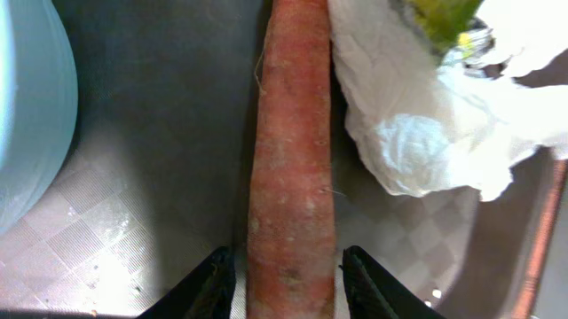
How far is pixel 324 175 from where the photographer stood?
7.5 centimetres

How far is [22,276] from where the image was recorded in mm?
87

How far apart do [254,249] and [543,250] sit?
0.141m

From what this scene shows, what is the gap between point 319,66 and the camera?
0.078 meters

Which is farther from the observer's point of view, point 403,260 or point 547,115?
point 403,260

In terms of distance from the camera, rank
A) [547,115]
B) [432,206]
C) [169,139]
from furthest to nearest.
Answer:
[432,206], [169,139], [547,115]

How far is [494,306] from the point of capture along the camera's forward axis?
4.34 inches

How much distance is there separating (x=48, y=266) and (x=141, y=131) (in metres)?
0.051

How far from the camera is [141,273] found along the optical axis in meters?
0.094

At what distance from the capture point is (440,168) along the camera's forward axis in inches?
3.19

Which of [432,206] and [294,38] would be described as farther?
[432,206]

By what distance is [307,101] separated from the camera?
0.076m

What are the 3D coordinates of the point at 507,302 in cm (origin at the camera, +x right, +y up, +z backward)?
(8.4, -5.4, -10.8)

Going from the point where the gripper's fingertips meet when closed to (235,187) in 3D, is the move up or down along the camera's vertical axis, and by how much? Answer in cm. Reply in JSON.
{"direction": "up", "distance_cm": 2.4}

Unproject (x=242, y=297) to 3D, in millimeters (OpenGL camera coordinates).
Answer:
(-15, -49, -102)

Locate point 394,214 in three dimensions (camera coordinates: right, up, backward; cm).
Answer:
(4.2, -2.1, -11.1)

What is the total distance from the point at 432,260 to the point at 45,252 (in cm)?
13.8

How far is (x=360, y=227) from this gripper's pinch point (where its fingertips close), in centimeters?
3.3

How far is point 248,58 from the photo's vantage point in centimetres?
9.4

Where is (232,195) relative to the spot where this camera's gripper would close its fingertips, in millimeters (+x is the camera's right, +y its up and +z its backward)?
(-17, 22, -2)

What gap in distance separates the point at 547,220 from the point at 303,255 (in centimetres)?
13.0

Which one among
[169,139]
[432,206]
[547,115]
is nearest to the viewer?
[547,115]

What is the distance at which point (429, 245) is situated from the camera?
116 mm

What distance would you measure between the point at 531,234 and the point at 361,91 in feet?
0.286

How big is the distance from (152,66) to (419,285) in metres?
0.128

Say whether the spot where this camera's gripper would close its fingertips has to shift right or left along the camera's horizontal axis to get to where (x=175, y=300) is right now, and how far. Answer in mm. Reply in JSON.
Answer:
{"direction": "left", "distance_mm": 22}

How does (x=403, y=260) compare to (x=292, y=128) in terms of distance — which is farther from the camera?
(x=403, y=260)
